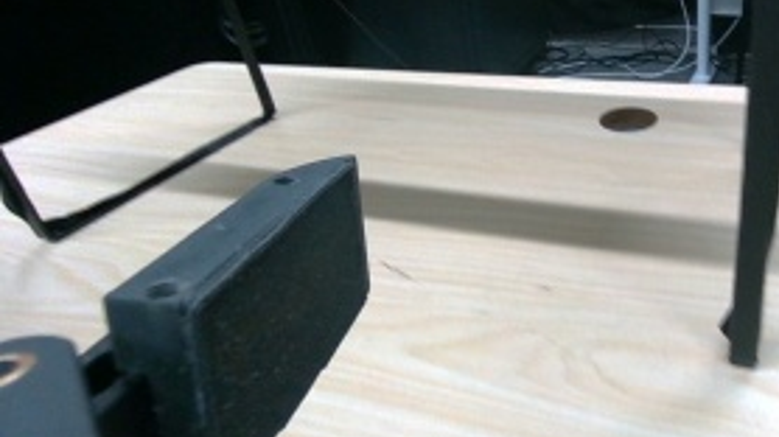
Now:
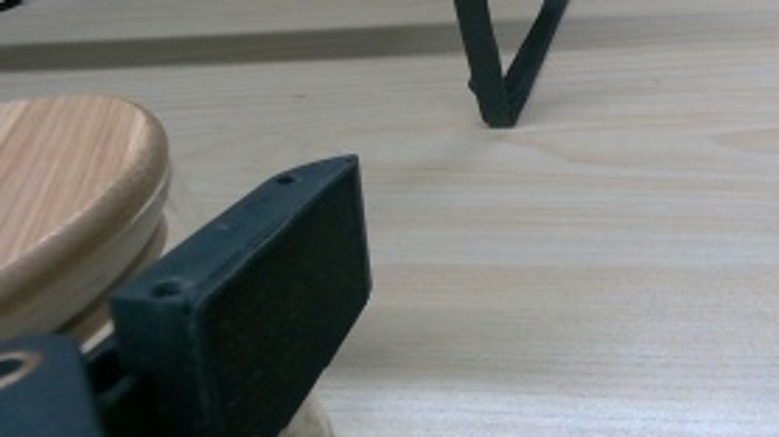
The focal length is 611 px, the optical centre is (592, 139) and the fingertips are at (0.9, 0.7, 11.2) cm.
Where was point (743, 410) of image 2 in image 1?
out of view
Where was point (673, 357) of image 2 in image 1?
out of view
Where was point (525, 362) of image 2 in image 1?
out of view
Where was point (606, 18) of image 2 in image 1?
out of view
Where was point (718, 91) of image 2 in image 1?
out of view
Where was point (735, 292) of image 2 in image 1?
out of view
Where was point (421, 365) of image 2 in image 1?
out of view
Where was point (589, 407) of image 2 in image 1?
out of view
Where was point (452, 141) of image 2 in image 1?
[700, 375]
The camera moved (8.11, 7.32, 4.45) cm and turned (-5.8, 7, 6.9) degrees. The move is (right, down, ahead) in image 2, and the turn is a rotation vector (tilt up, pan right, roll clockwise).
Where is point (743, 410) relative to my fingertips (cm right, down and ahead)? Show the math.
In image 1: out of view, so can't triangulate
Depth by eye ≈ 13.8 cm
Right of the camera = (x - centre x) × depth / focal length = (743 - 592) × 13.8 / 611 = 3.4 cm
Down from the camera = (y - centre y) × depth / focal length = (410 - 139) × 13.8 / 611 = 6.1 cm
Offset = (right, down, depth) - fingertips = (3.4, 6.1, 13.8) - (0.9, 0.7, 11.2) = (2.5, 5.4, 2.6) cm
Is that point where the fingertips would close? no
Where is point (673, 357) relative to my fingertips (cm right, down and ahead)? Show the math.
In image 1: out of view, so can't triangulate
Depth by eye ≈ 15.2 cm
Right of the camera = (x - centre x) × depth / focal length = (673 - 592) × 15.2 / 611 = 2.0 cm
Down from the camera = (y - centre y) × depth / focal length = (357 - 139) × 15.2 / 611 = 5.4 cm
Offset = (right, down, depth) - fingertips = (2.0, 5.4, 15.2) - (0.9, 0.7, 11.2) = (1.1, 4.7, 4.0) cm
Is that point where the fingertips would close? no
